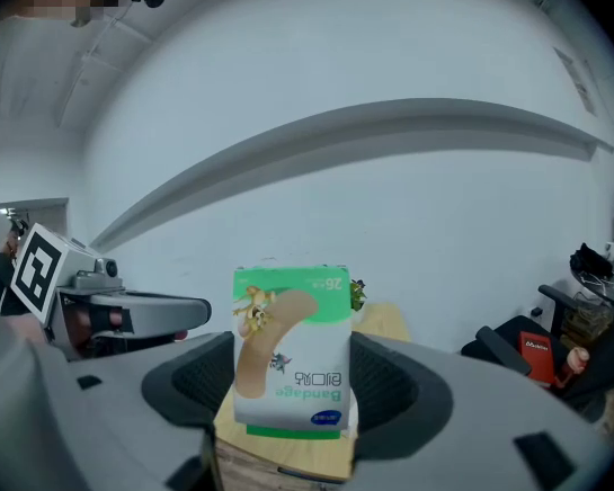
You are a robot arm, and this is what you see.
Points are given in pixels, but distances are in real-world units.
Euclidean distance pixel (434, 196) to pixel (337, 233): 43.8 centimetres
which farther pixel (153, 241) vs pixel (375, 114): pixel (153, 241)
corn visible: no
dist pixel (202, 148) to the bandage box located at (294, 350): 82.3 centimetres
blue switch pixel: no blue switch in view
